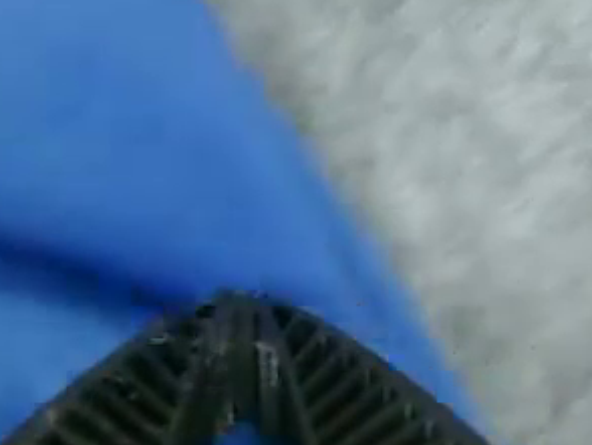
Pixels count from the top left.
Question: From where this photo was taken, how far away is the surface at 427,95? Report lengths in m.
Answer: approx. 0.149 metres

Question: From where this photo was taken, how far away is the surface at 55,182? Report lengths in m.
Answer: approx. 0.140 metres

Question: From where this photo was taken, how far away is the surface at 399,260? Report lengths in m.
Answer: approx. 0.159 metres

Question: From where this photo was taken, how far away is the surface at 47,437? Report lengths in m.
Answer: approx. 0.102 metres

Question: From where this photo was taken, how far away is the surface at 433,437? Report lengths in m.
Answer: approx. 0.105 metres

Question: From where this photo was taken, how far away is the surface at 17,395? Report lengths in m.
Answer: approx. 0.144 metres

